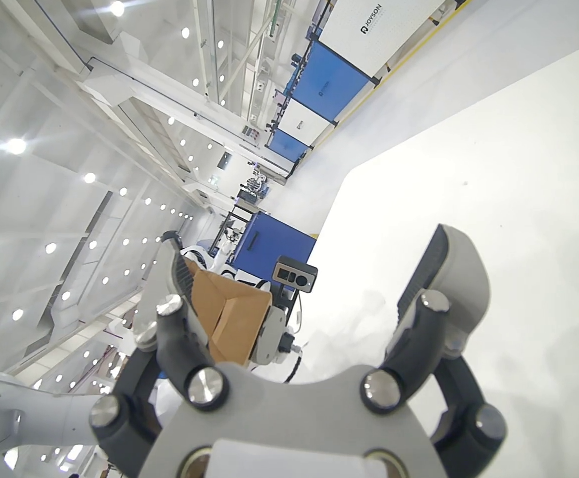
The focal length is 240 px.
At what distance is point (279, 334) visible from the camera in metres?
0.288

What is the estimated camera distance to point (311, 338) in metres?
0.576

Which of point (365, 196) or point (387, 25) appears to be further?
point (387, 25)

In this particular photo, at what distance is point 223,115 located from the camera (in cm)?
453.3

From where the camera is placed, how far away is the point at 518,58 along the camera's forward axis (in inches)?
48.16

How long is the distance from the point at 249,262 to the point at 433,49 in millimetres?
2937

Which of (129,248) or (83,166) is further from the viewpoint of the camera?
(129,248)

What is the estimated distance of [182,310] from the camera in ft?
0.263

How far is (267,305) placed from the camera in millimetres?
243

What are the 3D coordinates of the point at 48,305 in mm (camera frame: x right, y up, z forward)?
(-5151, -1427, 4915)

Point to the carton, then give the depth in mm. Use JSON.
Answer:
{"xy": [228, 308], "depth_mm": 237}

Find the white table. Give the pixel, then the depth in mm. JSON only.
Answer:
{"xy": [490, 163], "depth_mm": 341}

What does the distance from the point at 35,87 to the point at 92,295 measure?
4.793 meters

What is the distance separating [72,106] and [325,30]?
13.479ft

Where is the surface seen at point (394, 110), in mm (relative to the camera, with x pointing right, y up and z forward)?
(1186, 1431, 2564)

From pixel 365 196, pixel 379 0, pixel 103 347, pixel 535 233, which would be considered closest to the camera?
pixel 535 233

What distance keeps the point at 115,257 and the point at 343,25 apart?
6917 millimetres

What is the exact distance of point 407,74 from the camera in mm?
2712

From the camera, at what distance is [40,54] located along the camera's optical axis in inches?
107.27
